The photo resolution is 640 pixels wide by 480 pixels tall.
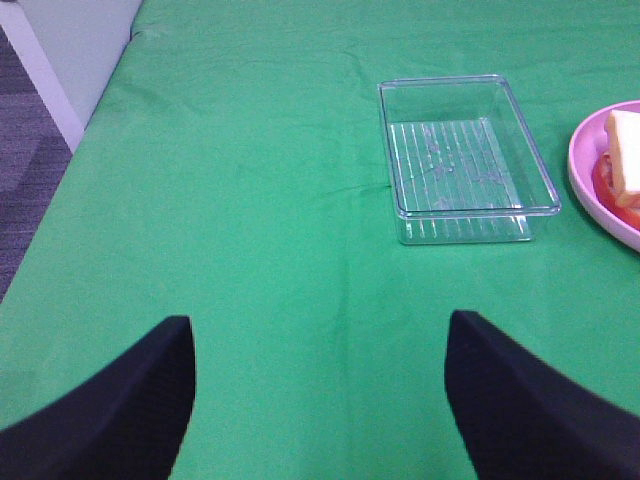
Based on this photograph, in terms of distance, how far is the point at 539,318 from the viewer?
0.392 m

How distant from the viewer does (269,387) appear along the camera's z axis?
0.363 m

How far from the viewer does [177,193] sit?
493mm

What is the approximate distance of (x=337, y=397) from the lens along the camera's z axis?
14.02 inches

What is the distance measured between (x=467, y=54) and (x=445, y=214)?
1.069 ft

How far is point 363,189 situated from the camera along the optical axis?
1.603 feet

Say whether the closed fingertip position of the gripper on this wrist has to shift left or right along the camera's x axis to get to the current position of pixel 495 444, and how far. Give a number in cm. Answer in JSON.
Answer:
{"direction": "right", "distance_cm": 3.4}

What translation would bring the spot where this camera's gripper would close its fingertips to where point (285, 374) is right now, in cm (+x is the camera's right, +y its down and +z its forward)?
(-2.4, 8.5, 24.8)

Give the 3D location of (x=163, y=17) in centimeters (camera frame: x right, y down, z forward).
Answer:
(-22.5, -29.2, 72.4)

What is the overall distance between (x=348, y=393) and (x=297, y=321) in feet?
0.230

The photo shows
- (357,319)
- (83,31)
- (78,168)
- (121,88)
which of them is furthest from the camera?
(121,88)

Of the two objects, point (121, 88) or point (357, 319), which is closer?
point (357, 319)

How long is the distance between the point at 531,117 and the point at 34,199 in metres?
1.529

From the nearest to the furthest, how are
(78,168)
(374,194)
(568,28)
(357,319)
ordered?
1. (357,319)
2. (374,194)
3. (78,168)
4. (568,28)

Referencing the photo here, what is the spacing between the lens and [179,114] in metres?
0.576

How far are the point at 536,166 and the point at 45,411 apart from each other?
0.440m

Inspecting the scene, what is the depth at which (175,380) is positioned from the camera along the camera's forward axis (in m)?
0.105

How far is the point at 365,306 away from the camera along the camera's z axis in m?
0.403

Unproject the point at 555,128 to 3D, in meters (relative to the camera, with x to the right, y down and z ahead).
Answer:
(0.256, -0.097, 0.536)

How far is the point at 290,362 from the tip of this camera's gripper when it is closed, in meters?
0.266

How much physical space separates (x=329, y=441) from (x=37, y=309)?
26.3cm

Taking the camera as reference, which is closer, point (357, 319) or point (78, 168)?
point (357, 319)

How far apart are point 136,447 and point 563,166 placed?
19.88 inches

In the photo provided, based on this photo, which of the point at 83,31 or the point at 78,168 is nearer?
the point at 78,168

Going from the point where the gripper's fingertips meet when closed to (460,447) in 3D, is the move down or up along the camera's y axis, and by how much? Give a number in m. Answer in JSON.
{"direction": "down", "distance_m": 0.122}

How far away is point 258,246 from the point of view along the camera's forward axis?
17.61 inches

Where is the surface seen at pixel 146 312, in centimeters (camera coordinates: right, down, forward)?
(-14.1, 7.7, 40.7)
